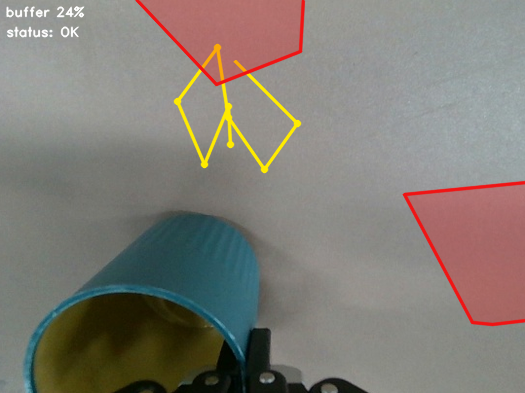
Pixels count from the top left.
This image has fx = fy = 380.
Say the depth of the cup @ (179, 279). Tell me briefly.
It's 14.0 cm away.
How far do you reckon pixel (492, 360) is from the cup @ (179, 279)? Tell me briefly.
Straight line: 20.3 cm.
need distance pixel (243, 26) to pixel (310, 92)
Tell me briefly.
Close to 4.9 cm.
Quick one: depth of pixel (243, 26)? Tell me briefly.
20.1 cm.
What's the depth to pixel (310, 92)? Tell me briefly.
20.7 cm or so.
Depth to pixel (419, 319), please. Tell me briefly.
That's 22.1 cm.
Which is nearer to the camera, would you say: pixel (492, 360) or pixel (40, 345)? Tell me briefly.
I'd say pixel (40, 345).
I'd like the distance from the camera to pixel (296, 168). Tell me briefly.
Pixel (296, 168) sits about 21.3 cm away.
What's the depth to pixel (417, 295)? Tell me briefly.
It's 21.9 cm away.
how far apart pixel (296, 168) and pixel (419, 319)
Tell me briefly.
I'd say 11.7 cm.
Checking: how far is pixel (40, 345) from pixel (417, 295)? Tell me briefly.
19.2 cm or so.
